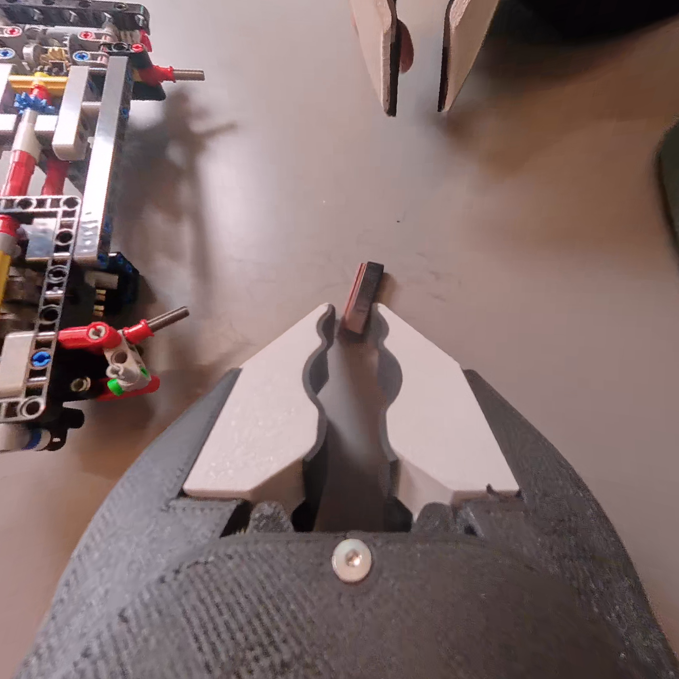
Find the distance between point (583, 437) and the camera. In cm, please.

13.1 centimeters.

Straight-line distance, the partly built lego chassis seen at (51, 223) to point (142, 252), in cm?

5.0 centimeters.

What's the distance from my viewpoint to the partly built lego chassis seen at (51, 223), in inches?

5.2 inches.

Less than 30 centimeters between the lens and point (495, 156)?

Yes.

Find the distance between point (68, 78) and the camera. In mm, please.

156 millimeters.

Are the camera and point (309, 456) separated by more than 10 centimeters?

No.

